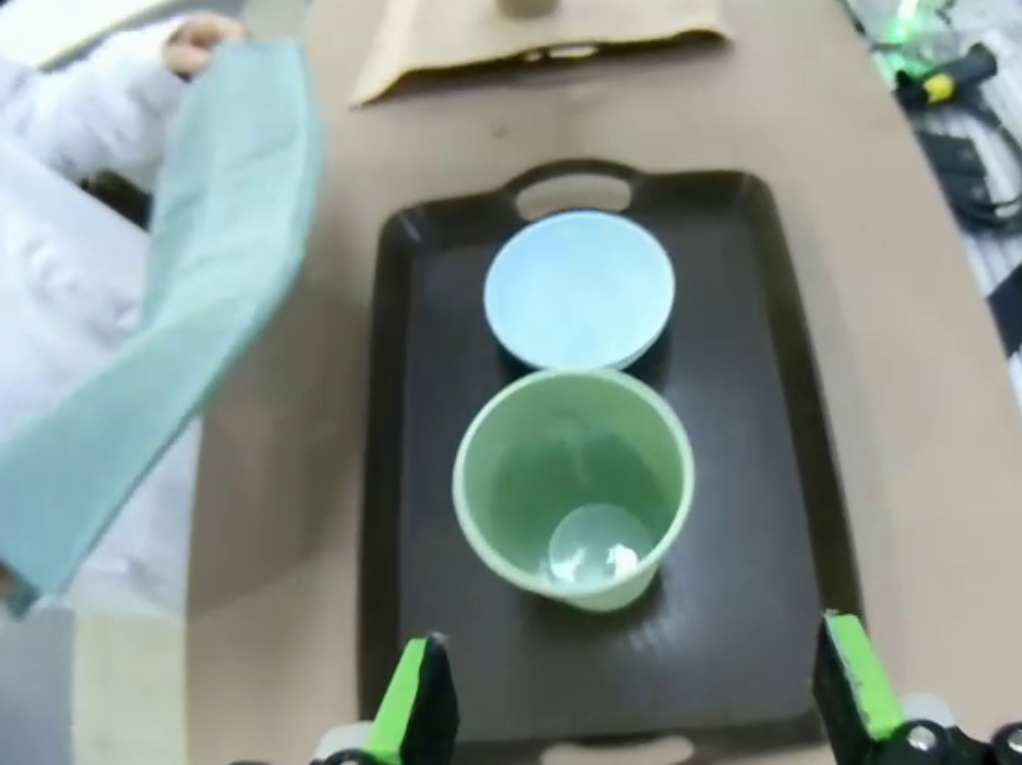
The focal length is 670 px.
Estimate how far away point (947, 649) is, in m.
0.351
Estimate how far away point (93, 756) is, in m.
1.194
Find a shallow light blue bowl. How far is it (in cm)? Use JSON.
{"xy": [579, 292], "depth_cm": 39.7}
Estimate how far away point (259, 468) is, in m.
0.436
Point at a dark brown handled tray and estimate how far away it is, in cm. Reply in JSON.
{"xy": [801, 437], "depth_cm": 40.1}
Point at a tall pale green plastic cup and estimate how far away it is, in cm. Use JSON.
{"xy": [575, 488], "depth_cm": 36.7}
